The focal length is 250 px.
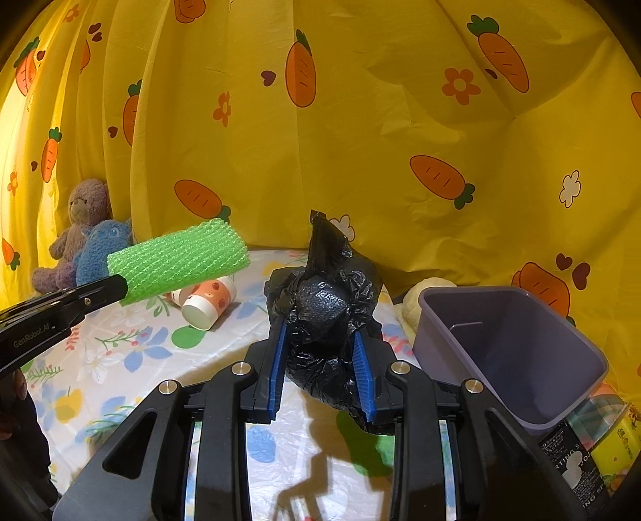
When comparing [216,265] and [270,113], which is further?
[270,113]

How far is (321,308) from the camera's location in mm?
114

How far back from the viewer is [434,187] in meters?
0.487

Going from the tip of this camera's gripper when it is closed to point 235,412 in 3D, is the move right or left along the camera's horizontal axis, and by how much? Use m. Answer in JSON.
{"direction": "left", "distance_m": 0.025}

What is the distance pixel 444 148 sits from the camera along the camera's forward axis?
1.444ft

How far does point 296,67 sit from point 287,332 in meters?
0.423

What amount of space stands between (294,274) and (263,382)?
7.9 cm

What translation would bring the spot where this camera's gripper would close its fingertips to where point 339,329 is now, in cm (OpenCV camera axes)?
(0.9, -0.6, -1.8)

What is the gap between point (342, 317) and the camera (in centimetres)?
11.0

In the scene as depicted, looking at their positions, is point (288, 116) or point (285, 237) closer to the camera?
point (288, 116)

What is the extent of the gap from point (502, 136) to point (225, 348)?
2.214ft

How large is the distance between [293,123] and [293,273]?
332mm

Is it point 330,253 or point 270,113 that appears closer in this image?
point 330,253

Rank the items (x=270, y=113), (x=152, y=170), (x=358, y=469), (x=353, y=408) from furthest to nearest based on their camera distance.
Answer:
(x=152, y=170)
(x=270, y=113)
(x=358, y=469)
(x=353, y=408)

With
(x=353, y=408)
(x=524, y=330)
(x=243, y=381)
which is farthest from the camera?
(x=524, y=330)

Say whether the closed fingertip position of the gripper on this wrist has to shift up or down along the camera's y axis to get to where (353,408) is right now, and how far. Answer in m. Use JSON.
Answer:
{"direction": "down", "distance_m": 0.038}

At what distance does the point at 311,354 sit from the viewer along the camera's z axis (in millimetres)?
119

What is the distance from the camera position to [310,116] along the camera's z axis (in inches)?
14.63

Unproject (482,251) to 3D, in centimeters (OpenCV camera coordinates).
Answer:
(39.7, -2.6, 50.5)

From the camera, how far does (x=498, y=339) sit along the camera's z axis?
33.3 cm

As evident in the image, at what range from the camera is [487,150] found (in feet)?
1.353

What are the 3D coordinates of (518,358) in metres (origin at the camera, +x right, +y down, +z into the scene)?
(0.334, 0.161, 0.289)

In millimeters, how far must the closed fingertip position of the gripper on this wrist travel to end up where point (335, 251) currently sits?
44

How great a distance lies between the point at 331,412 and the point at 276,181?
39.1 cm

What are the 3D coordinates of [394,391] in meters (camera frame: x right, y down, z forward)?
(0.025, 0.042, 0.070)

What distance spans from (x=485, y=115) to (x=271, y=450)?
0.661m

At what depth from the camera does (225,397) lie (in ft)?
0.206
